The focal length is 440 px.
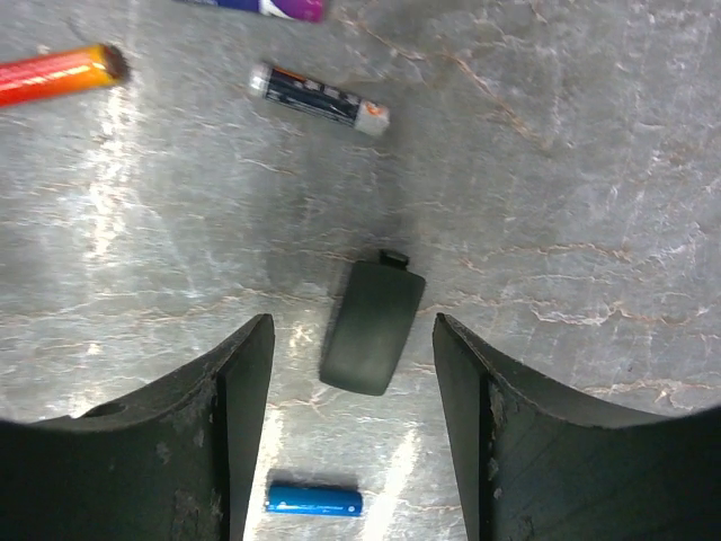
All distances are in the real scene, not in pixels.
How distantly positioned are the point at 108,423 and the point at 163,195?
0.093m

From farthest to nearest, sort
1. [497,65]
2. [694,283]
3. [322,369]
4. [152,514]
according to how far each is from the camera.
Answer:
[694,283]
[322,369]
[497,65]
[152,514]

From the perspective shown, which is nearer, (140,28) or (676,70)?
(140,28)

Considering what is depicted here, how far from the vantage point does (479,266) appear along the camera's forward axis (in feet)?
0.560

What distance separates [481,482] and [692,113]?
0.518ft

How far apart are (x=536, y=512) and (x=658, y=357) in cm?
17.6

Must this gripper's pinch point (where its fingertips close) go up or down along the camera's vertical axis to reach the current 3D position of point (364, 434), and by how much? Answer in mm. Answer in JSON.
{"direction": "down", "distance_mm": 53}

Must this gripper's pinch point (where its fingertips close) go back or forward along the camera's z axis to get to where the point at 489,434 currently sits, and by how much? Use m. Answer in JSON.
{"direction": "back", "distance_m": 0.060}

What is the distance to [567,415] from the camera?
68 mm

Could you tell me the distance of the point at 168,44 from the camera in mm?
126

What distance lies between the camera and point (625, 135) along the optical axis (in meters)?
0.161

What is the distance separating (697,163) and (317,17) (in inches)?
6.10

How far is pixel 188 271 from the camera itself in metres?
0.152

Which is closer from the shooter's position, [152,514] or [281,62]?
[152,514]

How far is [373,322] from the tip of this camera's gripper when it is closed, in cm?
1.5

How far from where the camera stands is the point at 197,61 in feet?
0.423

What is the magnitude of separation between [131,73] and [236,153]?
3.6cm

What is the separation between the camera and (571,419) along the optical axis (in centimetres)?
6.5

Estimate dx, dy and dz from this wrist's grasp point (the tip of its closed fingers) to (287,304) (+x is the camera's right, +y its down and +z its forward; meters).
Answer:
(-0.024, -0.006, 0.013)

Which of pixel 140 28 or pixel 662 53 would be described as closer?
pixel 140 28

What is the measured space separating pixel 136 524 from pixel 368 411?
0.133 metres

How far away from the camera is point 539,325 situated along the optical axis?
0.610 ft

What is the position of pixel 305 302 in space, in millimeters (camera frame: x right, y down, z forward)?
(-20, 12, 164)

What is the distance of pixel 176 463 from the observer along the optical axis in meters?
0.068

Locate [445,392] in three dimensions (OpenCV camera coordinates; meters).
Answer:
(0.026, 0.036, 0.131)

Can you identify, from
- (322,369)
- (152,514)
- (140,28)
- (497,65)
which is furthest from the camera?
(322,369)

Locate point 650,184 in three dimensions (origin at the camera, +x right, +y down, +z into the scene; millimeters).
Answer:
(114, -34, 170)
